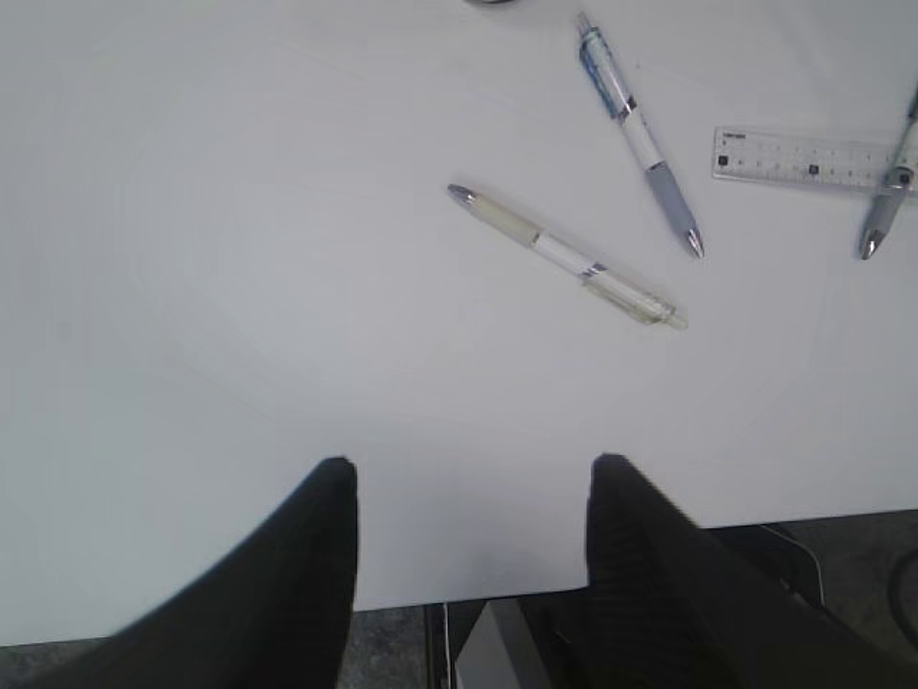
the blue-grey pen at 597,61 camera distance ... 0.384 m
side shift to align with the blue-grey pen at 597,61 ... 0.070 m right
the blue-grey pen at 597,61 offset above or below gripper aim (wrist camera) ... 0.067 m up
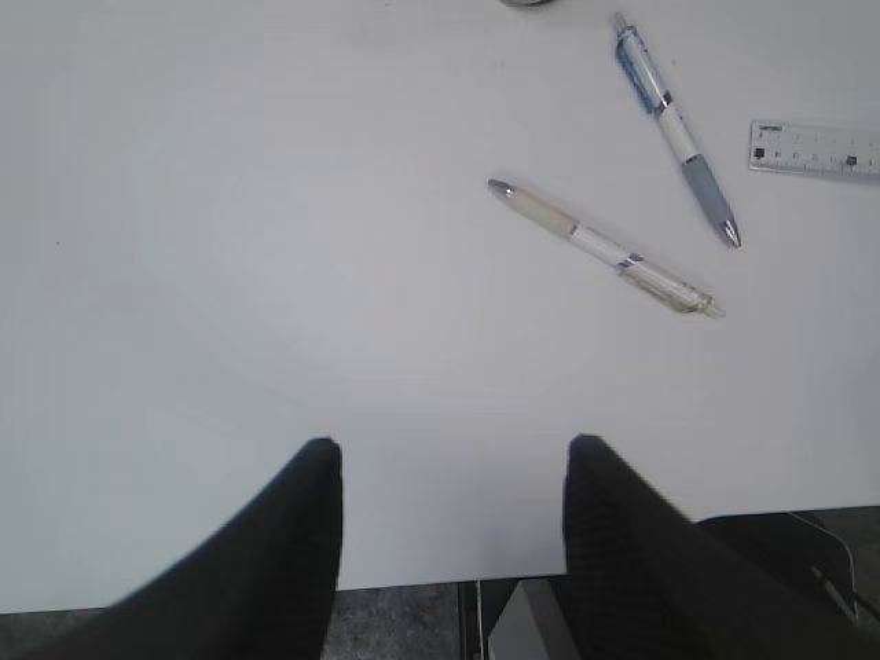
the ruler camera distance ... 0.387 m
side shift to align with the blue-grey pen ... 0.104 m right
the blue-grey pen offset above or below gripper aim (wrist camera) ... 0.068 m up
